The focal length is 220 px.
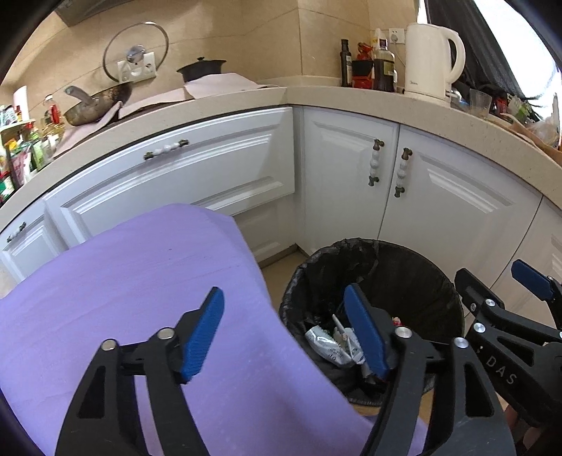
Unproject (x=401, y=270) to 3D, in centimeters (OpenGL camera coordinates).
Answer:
(20.7, -6.2, -33.7)

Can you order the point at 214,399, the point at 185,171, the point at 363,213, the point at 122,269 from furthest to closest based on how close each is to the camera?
the point at 363,213 > the point at 185,171 > the point at 122,269 > the point at 214,399

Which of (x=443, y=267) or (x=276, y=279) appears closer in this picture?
(x=443, y=267)

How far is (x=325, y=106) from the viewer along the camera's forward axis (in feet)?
1.608

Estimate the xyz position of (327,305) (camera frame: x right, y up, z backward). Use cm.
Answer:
(8.2, -13.0, -38.1)

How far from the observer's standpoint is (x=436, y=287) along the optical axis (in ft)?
0.930

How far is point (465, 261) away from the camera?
0.346 m

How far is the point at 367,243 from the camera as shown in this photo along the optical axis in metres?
0.353

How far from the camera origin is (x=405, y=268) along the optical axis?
332mm

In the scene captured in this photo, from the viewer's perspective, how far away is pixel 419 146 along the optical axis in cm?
35.4

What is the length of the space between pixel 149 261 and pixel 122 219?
0.350 m

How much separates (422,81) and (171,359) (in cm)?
69.7

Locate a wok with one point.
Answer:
(95, 105)

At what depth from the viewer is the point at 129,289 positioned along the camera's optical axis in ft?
0.669

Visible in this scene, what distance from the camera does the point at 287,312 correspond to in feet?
0.901

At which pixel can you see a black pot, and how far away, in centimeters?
(202, 68), 58.5 centimeters

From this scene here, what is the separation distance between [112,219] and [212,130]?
362mm

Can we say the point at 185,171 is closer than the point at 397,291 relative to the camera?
No
